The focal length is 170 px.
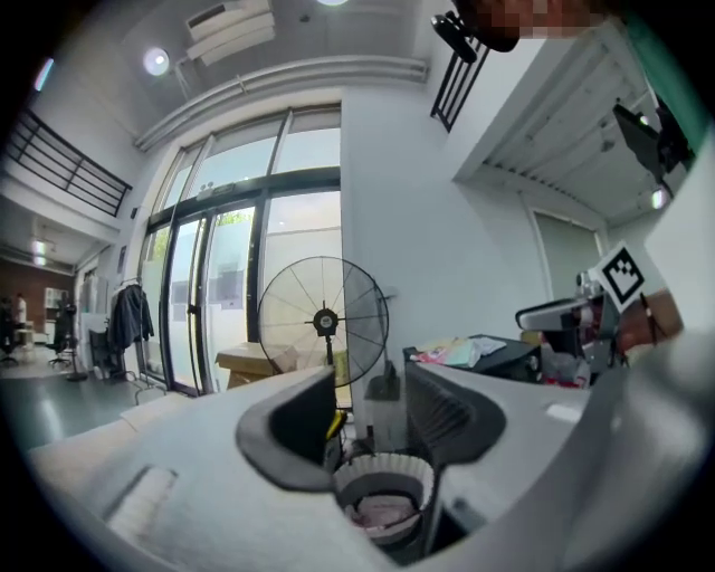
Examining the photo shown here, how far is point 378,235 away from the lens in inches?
54.53

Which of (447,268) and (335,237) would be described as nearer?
(447,268)

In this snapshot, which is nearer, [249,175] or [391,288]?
[391,288]

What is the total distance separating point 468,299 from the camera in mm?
1348

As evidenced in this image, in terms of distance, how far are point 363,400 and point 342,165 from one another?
2132mm

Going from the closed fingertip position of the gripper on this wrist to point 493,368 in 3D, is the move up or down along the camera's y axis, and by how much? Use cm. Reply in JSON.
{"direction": "down", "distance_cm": 27.8}

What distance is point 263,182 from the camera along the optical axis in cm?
165.8

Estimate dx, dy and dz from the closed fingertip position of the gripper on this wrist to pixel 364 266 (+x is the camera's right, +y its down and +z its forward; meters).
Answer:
(-0.010, -0.185, 1.233)

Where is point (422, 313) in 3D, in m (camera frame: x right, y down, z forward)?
(0.470, 0.250, 1.315)

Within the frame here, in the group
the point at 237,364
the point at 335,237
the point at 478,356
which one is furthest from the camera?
the point at 335,237

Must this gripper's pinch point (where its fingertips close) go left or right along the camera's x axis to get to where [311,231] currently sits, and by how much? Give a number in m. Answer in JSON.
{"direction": "left", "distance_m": 0.577}

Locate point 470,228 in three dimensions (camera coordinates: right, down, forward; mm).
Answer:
(1032, -531, 1444)

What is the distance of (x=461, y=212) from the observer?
4.797 ft

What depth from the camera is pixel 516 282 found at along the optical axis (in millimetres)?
1399

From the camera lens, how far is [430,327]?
1.30 meters

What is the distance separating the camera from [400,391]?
3.327 feet

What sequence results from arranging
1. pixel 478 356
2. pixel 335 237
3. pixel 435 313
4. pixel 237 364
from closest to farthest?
pixel 478 356
pixel 237 364
pixel 435 313
pixel 335 237

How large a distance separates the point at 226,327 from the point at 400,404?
184.4cm

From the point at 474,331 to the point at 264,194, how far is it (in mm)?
2619

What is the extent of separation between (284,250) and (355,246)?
0.82 meters

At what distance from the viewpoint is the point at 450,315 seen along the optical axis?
4.339ft

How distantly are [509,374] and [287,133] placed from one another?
11.477ft

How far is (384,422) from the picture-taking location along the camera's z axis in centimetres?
96.8

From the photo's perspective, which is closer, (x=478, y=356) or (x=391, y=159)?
(x=478, y=356)

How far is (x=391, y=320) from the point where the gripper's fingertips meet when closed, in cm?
122.8

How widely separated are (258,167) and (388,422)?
3.11 metres

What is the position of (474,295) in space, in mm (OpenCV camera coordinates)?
(979, 115, 1356)
